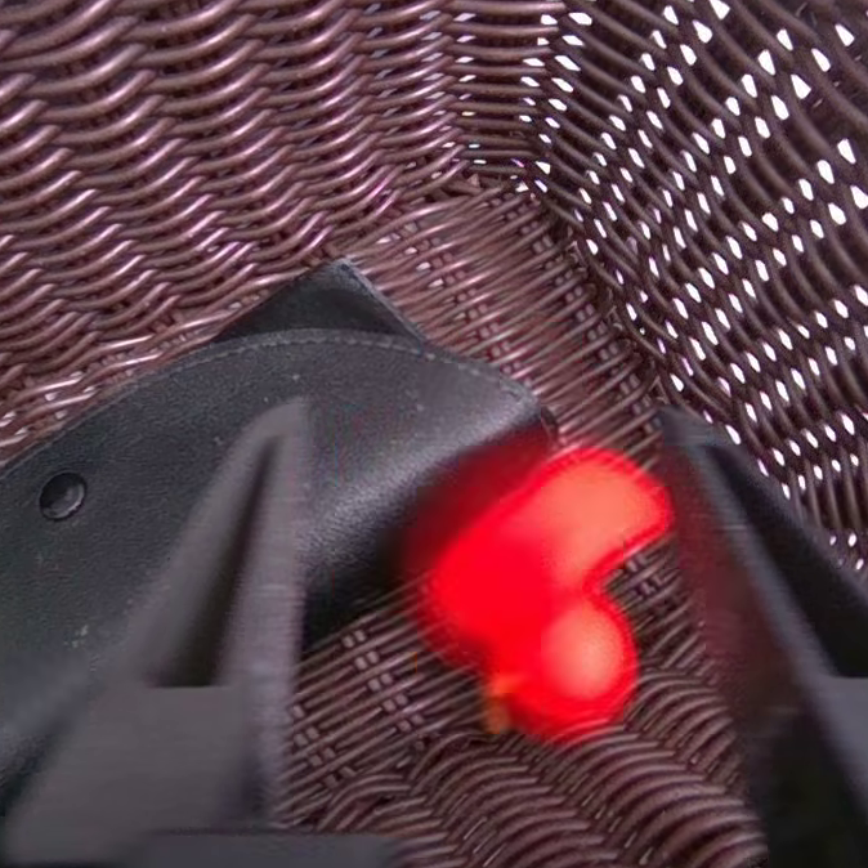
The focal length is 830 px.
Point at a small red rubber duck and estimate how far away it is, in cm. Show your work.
Position in the image: (540, 591)
Edges: (507, 723), (567, 448)
Apparent size = sqrt((567 - 507)^2 + (723 - 448)^2) = 281 px
Real size ≈ 5.9 cm
Distance from the camera = focal length * real size / apparent size = 830 * 5.9 / 281 = 17.4 cm
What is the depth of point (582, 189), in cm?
20.6
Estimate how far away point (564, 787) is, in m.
0.16
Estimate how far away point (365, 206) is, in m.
0.22
